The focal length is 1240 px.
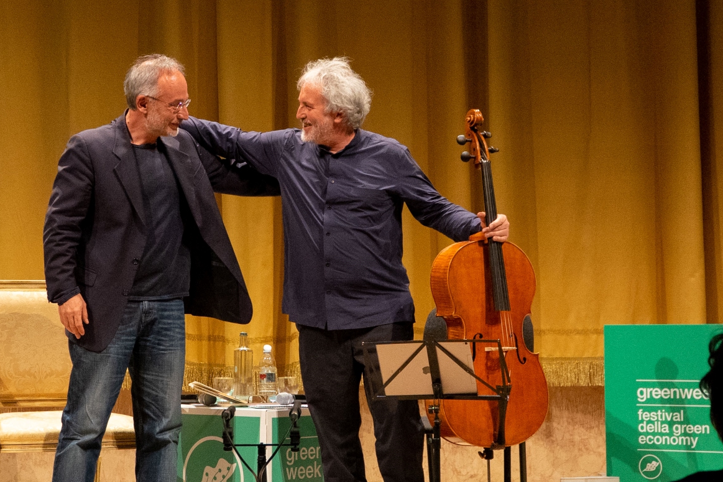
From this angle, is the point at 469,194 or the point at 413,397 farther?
the point at 469,194

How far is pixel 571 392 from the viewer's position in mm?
6163

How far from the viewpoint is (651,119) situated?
610 centimetres

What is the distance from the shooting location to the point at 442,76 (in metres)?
6.06

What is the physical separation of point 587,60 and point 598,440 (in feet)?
6.04

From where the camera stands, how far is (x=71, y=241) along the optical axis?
394 centimetres

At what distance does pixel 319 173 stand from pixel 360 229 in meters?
0.24

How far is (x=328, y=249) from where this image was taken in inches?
160

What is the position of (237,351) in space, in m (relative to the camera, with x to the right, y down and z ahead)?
(-0.49, 0.44, 4.93)

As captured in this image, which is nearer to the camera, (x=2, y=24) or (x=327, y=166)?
(x=327, y=166)

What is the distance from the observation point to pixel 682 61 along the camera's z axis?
602 cm

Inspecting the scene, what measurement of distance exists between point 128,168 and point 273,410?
0.95m

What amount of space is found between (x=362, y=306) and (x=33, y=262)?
2.28 meters

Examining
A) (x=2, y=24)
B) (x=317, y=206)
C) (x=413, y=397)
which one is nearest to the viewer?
(x=413, y=397)

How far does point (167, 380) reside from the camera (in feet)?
13.3

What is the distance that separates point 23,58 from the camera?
5.73 meters

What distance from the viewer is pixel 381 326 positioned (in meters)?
4.03

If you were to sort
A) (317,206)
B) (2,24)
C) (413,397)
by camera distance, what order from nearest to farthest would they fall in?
1. (413,397)
2. (317,206)
3. (2,24)

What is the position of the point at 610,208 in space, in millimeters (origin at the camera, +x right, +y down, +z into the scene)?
(1195, -158, 6053)

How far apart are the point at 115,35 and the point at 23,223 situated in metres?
1.00

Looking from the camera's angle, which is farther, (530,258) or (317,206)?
(530,258)

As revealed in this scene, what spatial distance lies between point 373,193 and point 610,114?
2306mm

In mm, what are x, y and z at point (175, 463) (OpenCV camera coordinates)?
(-616, 736, 4116)
